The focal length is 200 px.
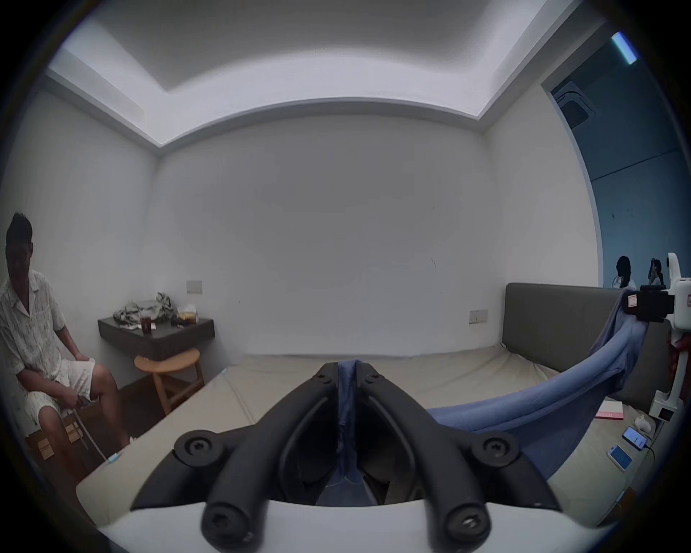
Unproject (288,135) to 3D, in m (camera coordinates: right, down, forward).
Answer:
(-0.452, -1.110, 1.312)

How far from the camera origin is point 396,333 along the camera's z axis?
4.372 feet

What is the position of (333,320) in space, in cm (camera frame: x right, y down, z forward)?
(-8.3, 28.8, 133.4)

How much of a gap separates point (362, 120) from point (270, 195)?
936 millimetres

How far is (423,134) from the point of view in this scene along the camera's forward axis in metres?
1.309

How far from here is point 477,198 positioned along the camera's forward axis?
131.4 cm

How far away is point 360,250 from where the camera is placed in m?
1.326

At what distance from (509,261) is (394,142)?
129.3 cm

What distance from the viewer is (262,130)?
4.299 feet

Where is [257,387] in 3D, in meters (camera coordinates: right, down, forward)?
(-0.456, 0.569, 0.895)

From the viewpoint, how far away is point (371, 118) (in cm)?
130.7

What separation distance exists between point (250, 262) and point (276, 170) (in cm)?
69.7

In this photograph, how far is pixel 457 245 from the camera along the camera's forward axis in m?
1.321

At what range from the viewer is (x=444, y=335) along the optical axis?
52.41 inches

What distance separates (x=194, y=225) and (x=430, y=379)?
1973mm

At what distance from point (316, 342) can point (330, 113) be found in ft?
5.743

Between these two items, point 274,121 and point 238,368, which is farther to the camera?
point 274,121

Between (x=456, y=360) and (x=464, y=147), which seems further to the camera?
(x=464, y=147)

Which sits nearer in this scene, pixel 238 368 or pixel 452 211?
pixel 238 368

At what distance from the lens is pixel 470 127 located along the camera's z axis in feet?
4.217

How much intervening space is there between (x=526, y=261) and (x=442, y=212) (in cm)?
73.9
